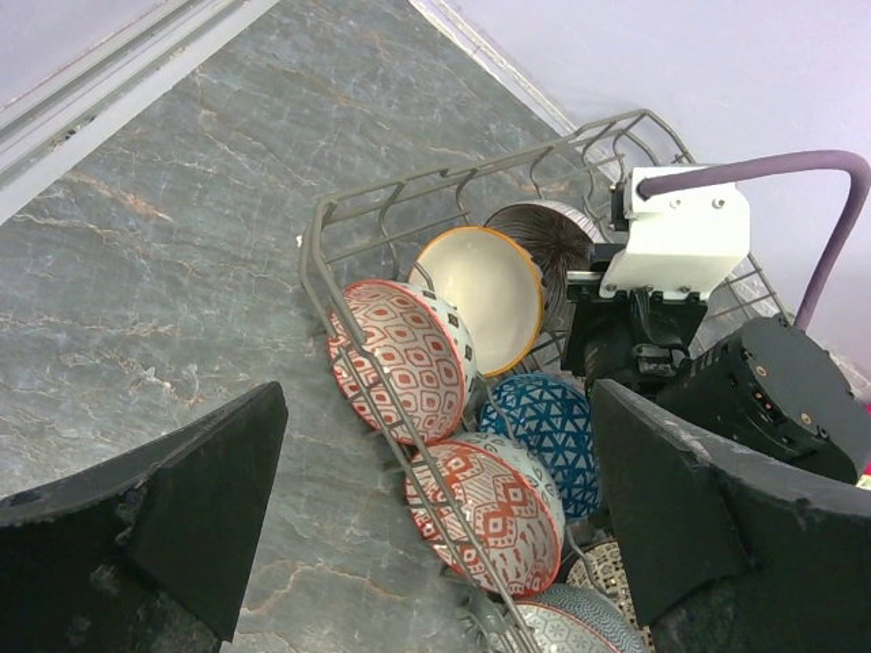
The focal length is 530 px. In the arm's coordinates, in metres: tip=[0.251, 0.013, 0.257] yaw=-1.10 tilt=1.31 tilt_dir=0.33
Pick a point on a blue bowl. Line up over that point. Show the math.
Blue bowl: at (547, 422)
Going straight down, the gripper lands at: (260, 482)
Offset right in the image ≈ 0.176 m
Offset up in the image ≈ 0.042 m
Image right, in the arm's axes = (cos(yaw), sin(yaw)) = (cos(-1.10), sin(-1.10)) = (0.454, -0.891)
Image up, in the arm's axes = (-sin(yaw), cos(yaw)) = (0.891, 0.454)
Move = offset right · image right + offset up · image up = 0.176 · (0.454, -0.891) + 0.042 · (0.891, 0.454) = (0.117, -0.138) m
Target = tip + move = (0.251, 0.013) + (0.117, -0.138) = (0.368, -0.125) m
Length of the move = √(0.117² + (-0.138)²) = 0.181 m
Already lined up (within 0.02 m)? 0.181 ≥ 0.02, so no
